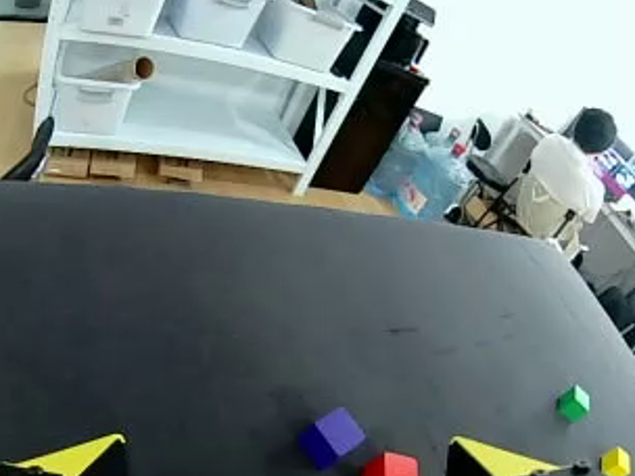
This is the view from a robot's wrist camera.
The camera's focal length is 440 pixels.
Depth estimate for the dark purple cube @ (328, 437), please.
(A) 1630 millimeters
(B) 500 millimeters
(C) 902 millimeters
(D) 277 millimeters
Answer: (D) 277 millimeters
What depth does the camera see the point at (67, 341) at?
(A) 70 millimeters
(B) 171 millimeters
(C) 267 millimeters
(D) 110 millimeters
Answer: (C) 267 millimeters
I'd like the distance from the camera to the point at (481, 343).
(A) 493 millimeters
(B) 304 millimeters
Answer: (A) 493 millimeters
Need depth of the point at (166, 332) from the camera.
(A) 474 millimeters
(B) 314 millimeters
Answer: (B) 314 millimeters
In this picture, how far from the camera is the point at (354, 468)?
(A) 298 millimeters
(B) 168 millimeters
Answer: (A) 298 millimeters
